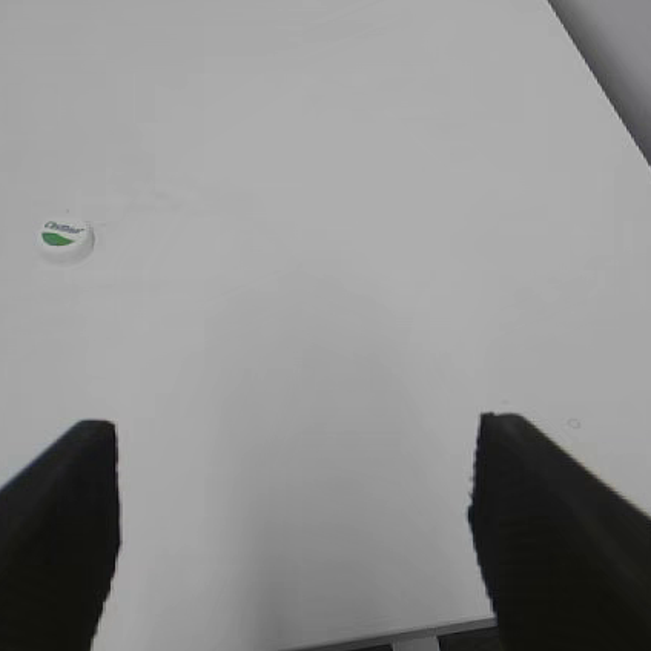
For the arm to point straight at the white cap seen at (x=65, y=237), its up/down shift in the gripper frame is 7cm down.
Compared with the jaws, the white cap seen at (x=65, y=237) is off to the left.
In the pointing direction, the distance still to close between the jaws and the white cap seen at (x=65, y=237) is 33cm.
